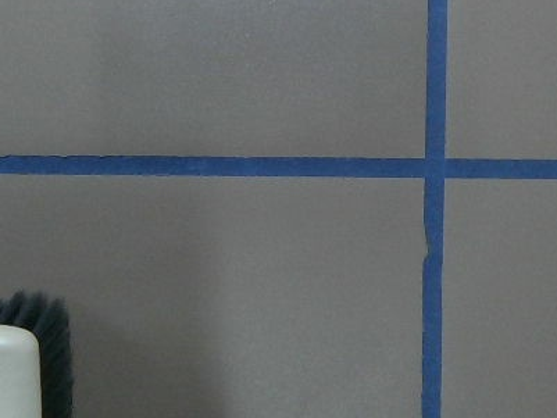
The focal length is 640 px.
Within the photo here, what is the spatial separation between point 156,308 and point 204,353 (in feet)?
0.11

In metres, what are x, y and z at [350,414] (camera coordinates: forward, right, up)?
(0.337, 0.037, -0.105)

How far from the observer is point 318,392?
33.5cm

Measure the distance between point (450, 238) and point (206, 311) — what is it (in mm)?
130

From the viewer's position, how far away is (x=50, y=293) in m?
0.33

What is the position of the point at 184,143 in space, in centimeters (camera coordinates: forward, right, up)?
(32.4, -4.8, 3.3)

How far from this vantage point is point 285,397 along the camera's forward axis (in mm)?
335

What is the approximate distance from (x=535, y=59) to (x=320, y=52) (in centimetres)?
10.8

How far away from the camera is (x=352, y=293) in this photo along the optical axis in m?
0.33

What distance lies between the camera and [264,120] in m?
0.32

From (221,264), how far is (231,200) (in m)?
0.03

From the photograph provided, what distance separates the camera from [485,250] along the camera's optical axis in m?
0.33

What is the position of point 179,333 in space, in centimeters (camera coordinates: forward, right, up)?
(33.1, -5.1, -6.4)

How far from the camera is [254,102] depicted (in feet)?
1.06

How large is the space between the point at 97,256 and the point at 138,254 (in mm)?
21

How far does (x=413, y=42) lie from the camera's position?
0.32 meters

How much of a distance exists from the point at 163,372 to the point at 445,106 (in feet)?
0.65

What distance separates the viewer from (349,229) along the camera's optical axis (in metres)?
0.33
